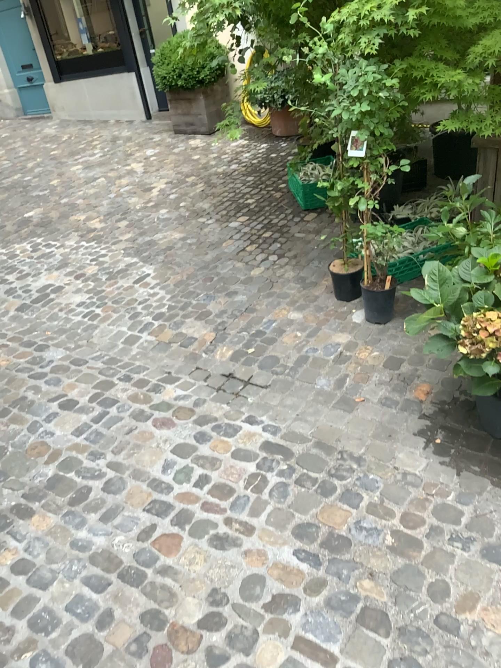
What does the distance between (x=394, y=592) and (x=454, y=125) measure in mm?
2018

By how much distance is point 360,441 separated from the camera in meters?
2.24

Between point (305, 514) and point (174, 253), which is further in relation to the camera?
point (174, 253)

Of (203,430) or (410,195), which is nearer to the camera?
(203,430)

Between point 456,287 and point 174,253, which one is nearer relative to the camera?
point 456,287

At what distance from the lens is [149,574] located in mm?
1808

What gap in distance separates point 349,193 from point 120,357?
4.94 feet

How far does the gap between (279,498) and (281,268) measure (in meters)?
1.92

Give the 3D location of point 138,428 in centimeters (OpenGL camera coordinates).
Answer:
(-49, -44, -246)

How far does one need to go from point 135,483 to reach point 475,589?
48.6 inches

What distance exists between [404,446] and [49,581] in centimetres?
136

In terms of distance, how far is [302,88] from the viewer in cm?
346

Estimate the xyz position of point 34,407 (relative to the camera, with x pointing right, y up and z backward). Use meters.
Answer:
(-1.04, -0.39, -2.71)

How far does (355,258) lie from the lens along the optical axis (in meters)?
2.96

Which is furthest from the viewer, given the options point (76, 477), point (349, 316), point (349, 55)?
point (349, 316)

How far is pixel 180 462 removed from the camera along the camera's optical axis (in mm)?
2236

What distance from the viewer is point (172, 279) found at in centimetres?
374

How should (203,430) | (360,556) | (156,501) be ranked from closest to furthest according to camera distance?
1. (360,556)
2. (156,501)
3. (203,430)

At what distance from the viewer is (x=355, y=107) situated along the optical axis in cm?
243

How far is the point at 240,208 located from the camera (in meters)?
4.72

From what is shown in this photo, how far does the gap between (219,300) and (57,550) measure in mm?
1810

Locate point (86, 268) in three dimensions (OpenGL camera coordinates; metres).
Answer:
(-1.19, 0.42, -4.09)

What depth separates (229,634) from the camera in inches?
62.8
